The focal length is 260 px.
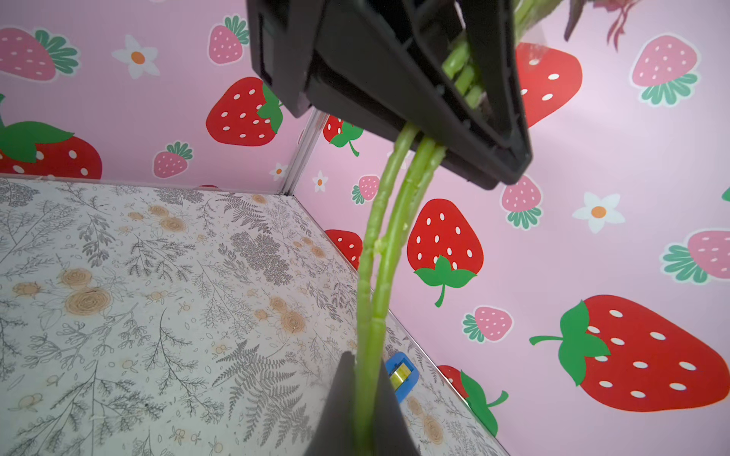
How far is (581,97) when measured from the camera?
1.411 feet

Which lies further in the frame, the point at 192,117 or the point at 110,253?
the point at 192,117

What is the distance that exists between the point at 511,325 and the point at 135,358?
595 mm

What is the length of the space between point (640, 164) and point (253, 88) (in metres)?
0.745

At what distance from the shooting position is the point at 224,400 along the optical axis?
0.312 m

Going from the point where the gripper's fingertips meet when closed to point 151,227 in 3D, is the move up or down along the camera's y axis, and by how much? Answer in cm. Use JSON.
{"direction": "up", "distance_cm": 4.6}

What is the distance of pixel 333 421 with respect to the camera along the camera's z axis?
0.064m

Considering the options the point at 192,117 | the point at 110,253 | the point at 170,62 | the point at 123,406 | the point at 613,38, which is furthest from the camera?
the point at 192,117

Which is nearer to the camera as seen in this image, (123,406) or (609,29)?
(123,406)

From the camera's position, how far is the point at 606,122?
1.357 feet

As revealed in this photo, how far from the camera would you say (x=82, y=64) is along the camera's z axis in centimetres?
40.6

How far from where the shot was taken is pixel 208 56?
0.507 metres

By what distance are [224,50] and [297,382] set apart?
0.593 m

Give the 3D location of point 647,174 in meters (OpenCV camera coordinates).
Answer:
(0.437, -0.071, 0.389)

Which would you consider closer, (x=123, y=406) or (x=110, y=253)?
(x=123, y=406)

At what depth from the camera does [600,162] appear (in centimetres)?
41.9

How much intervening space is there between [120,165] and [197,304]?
359 mm

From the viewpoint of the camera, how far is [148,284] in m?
0.369

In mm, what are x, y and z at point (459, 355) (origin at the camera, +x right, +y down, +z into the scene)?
(215, 268, 557)

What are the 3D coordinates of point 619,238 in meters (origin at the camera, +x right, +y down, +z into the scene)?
(0.414, 0.021, 0.409)

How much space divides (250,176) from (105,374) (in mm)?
548

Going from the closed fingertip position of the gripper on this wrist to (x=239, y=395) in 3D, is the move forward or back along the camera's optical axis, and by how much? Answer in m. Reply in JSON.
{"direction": "forward", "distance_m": 0.229}

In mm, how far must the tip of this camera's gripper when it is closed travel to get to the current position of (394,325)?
528

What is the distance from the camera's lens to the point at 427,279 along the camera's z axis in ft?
1.958

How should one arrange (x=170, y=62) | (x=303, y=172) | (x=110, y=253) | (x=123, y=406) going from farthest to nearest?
(x=303, y=172) > (x=170, y=62) > (x=110, y=253) > (x=123, y=406)

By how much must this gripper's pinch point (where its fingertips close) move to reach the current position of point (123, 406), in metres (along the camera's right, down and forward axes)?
(-0.246, 0.125, 0.168)

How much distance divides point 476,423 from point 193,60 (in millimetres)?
855
